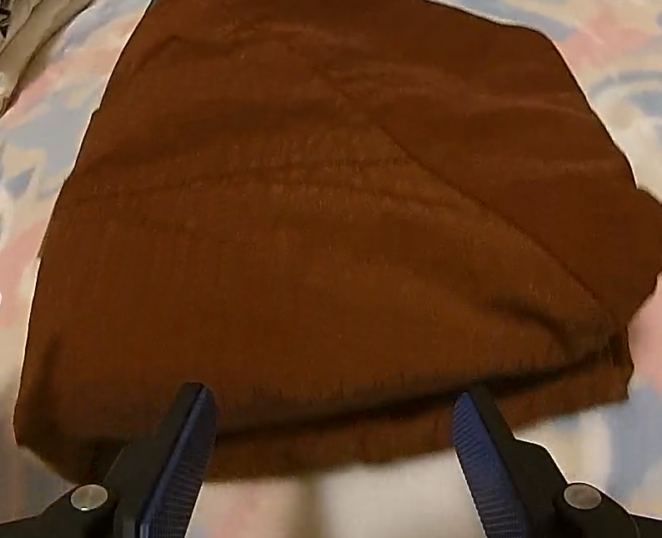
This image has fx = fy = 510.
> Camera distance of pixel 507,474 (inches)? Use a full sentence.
Along the camera's viewing axis, pixel 507,474 is 3.4 in out.
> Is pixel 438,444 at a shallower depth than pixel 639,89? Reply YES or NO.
YES.
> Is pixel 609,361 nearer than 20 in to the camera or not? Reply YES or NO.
YES.
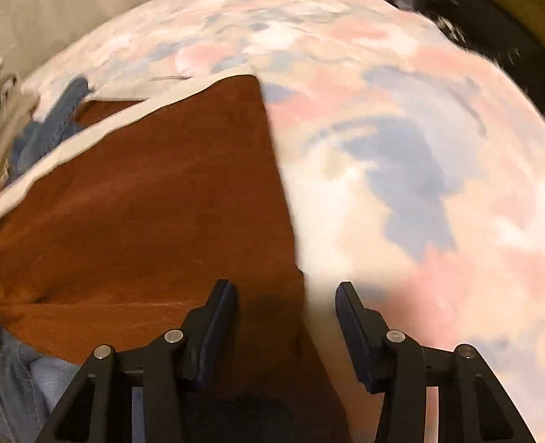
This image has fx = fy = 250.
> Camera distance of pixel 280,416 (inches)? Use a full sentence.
Along the camera's viewing axis, pixel 280,416 is 4.0 in out.
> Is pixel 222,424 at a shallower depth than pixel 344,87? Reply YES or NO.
YES.
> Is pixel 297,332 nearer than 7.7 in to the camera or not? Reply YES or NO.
YES.
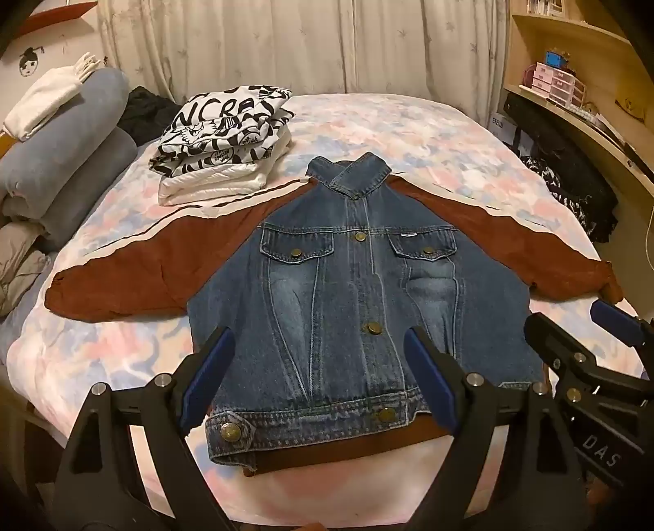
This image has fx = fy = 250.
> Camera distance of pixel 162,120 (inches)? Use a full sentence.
Along the camera's viewing axis, pixel 162,120 is 41.2 in out.
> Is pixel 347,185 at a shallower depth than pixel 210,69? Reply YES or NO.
YES.
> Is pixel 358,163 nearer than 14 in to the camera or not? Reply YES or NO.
NO.
